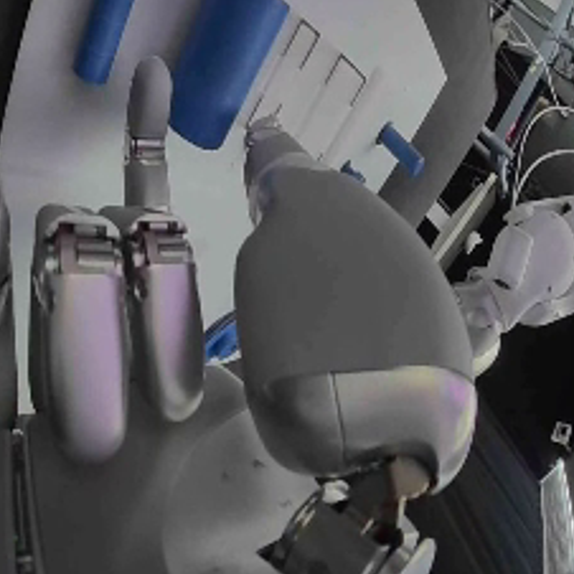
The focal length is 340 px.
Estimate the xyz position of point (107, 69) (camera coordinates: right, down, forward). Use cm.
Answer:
(-6.2, -6.0, 9.6)

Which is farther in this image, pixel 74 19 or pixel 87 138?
pixel 87 138

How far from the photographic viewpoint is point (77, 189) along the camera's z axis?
135 millimetres

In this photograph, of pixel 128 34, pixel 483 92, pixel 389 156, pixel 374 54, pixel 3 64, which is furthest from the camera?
pixel 483 92

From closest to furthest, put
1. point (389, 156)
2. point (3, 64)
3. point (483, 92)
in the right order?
point (3, 64), point (389, 156), point (483, 92)

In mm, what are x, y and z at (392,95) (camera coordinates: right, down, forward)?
(97, -126, 274)

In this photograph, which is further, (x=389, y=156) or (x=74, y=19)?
(x=389, y=156)

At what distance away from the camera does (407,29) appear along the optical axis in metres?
0.235

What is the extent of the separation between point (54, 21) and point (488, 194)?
175.9cm

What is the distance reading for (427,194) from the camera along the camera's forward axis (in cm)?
59.3

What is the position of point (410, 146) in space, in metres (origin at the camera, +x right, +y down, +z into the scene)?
(0.109, -0.090, 0.278)

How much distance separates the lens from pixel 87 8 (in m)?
0.087

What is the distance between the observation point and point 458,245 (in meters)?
1.667

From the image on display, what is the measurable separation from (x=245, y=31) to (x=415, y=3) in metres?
0.193

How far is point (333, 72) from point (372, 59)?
68 millimetres

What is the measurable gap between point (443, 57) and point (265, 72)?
0.260 m

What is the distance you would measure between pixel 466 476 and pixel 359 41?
223.0cm

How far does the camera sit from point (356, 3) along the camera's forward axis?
0.180 meters

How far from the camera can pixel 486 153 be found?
4.431 ft

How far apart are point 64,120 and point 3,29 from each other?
0.133ft

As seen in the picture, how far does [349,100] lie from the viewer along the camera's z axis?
20.3 cm

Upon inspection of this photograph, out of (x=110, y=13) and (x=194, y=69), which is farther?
(x=194, y=69)

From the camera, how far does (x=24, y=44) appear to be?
7.9 centimetres
